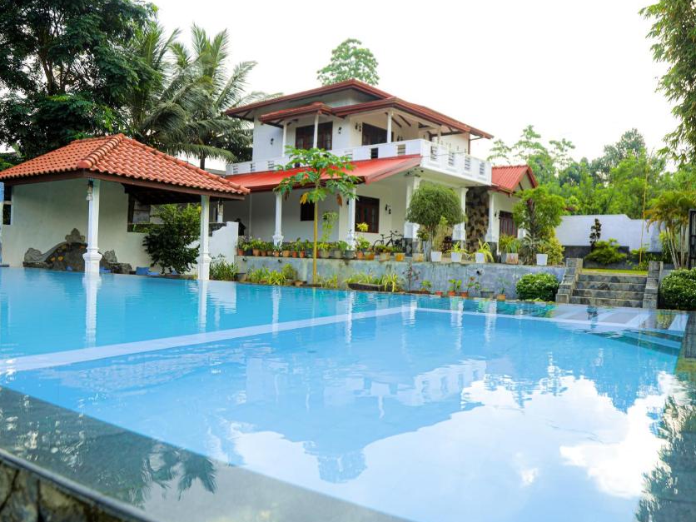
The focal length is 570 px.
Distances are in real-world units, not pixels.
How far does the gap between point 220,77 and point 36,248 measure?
51.0ft

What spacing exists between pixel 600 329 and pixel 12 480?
288 inches

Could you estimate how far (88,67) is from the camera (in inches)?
856

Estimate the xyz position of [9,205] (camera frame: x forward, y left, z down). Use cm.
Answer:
(1640, 986, -163)

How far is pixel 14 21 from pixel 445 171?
16.4 meters

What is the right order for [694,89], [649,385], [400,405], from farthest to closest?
[694,89]
[649,385]
[400,405]

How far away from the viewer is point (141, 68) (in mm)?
21871

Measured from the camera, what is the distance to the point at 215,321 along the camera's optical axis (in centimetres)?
712

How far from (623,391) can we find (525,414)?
114 centimetres

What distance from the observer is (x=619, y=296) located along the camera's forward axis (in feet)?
40.7

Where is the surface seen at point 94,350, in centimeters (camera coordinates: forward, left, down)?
(492, 221, 78)

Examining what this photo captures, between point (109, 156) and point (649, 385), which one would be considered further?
point (109, 156)

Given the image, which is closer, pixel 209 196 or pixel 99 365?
pixel 99 365

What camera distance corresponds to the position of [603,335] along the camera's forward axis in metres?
7.14

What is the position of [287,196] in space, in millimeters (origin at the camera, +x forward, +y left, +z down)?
(21425, 2293, -2468)

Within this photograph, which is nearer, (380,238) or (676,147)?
(676,147)

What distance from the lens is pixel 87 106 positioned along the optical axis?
781 inches

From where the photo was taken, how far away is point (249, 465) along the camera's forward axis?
2.39 m

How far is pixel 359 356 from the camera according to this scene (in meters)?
5.16

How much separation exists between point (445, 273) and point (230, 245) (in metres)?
7.78

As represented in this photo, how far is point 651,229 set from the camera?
22.3 m

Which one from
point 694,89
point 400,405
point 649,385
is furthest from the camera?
point 694,89

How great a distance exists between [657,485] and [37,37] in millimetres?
24917
